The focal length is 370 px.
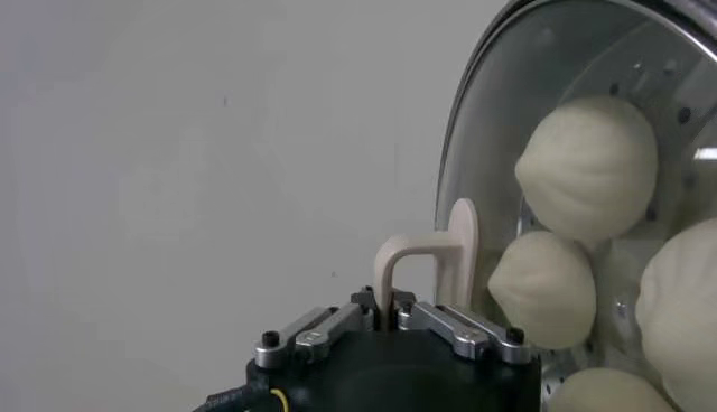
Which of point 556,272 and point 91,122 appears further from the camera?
point 91,122

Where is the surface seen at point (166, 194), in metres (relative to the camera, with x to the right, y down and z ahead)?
(-0.255, -0.020, 0.478)

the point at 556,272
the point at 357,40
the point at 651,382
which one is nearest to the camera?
the point at 651,382

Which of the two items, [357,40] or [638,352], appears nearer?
[638,352]

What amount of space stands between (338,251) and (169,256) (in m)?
0.23

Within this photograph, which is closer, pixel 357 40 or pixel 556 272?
pixel 556 272

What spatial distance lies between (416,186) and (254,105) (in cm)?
22.9

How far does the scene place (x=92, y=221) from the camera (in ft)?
1.58

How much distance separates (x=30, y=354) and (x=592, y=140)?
69.6 cm

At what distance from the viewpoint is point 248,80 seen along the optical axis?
1.508 ft

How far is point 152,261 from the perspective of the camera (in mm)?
489

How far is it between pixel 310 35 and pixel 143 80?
0.719 ft

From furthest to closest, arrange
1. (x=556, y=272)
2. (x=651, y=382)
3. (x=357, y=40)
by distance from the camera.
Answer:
(x=357, y=40), (x=556, y=272), (x=651, y=382)

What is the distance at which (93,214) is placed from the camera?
1.577 feet

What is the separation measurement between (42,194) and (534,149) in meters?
0.58

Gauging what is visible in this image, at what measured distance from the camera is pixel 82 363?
1.658ft

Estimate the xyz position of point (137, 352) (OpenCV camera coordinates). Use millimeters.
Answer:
(-311, 197, 504)

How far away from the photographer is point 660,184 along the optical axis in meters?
0.18

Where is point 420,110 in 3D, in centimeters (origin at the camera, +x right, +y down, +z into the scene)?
(7.4, -12.6, 46.7)

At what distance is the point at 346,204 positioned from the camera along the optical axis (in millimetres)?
480

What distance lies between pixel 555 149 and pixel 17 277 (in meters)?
0.65

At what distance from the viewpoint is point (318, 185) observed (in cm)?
47.7

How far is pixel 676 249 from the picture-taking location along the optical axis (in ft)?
0.41
